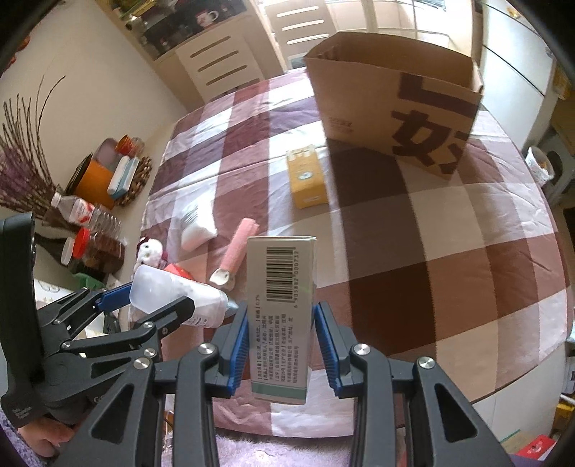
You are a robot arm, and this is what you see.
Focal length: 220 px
The spot at pixel (127, 298) and the barcode at (280, 274) differ in depth, and the closer of them is the barcode at (280, 274).
The spot at pixel (459, 297) has a depth from the camera of 20.9 centimetres.
In camera coordinates, the spot at pixel (262, 221) has a depth of 33.6 centimetres.
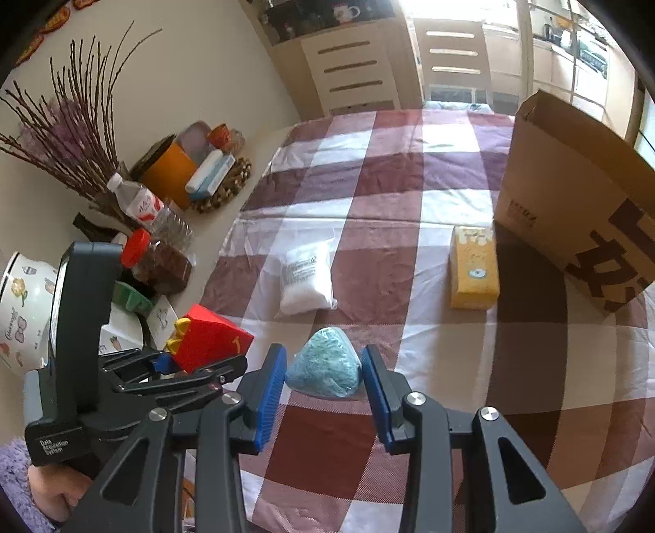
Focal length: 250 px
The spot at pixel (225, 166) and the drawers at (352, 70) differ in depth, and the closer of them is the spot at pixel (225, 166).
The white packet at (305, 283) has a depth from the camera of 29.0 centimetres.
In camera coordinates, the spot at pixel (413, 202) has a depth of 33.5 centimetres.
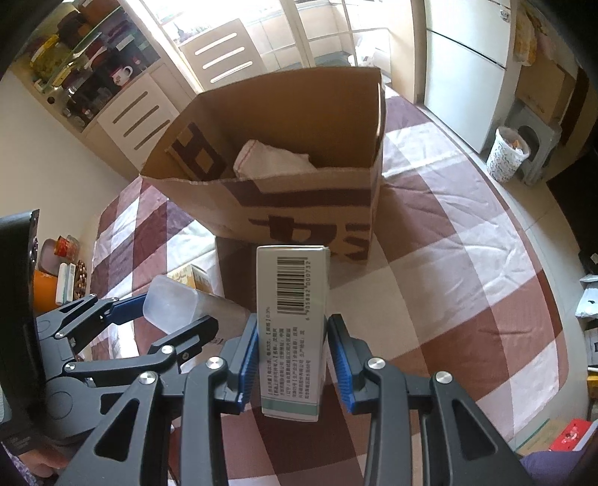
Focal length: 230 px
The spot at pixel (278, 286) and the spot at pixel (414, 153) differ in depth, and the closer of them is the spot at pixel (278, 286).
The white medicine carton at (293, 322) has a depth from the camera of 9.9 centimetres.
In camera coordinates, the spot at pixel (157, 364) has a depth of 9.3 centimetres.
